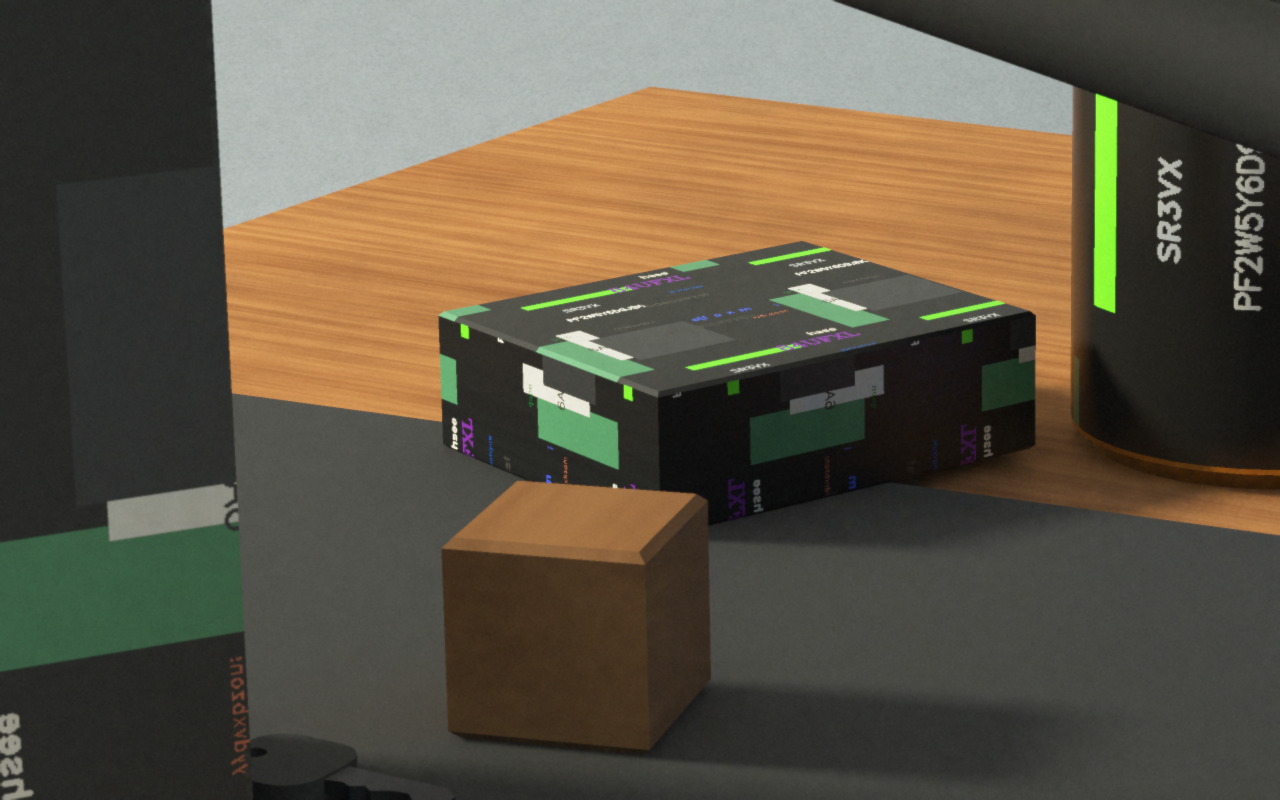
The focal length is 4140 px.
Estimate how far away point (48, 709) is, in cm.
54.1
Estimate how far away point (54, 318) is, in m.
0.53
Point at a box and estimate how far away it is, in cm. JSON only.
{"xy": [740, 379], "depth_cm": 73.1}
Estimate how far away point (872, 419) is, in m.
0.75
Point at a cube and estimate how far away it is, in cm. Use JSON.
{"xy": [577, 616], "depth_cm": 62.3}
